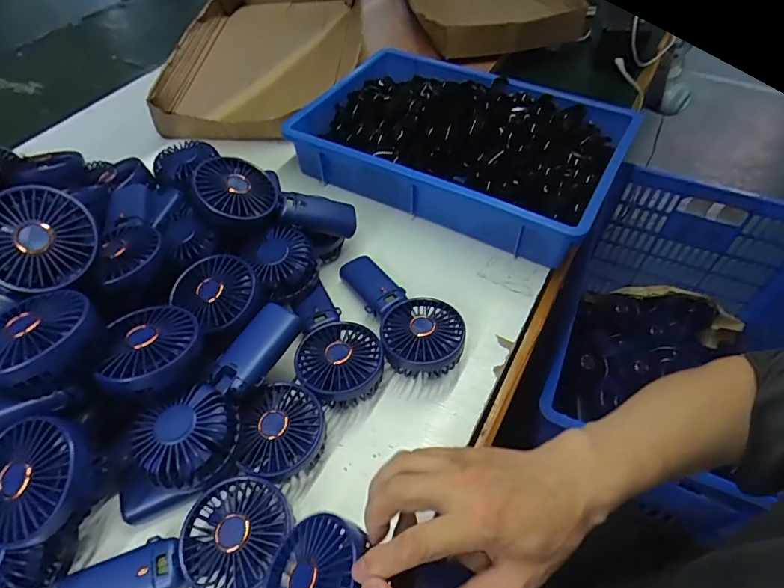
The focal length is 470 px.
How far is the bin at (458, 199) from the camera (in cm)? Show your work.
Opposite edges: (285, 120), (586, 234)
Actual size ≈ 44.7 cm
Size in the image = √((586 - 285)² + (234 - 120)²) = 322 px
Distance from the camera = focal length · actual size / size in the image = 470 · 44.7 / 322 = 65.2 cm
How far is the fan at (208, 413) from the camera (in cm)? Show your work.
Opposite edges: (139, 468), (301, 325)
Actual size ≈ 19.4 cm
Size in the image = √((301 - 139)² + (468 - 325)²) = 216 px
Distance from the camera = focal length · actual size / size in the image = 470 · 19.4 / 216 = 42.2 cm
